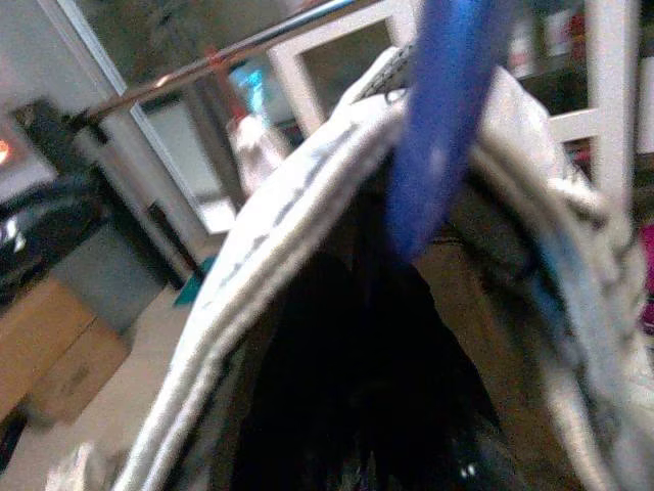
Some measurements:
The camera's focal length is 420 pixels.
[request] How much distance separates the camera from the spot at x=423, y=132? I need it in cm.
[reply] 6.0
[request] I'd like the distance from the camera to the spot at x=558, y=402. I need it in cm.
[reply] 6.5
[request] The spot at x=427, y=144 — depth? I need it in cm.
[reply] 6.1
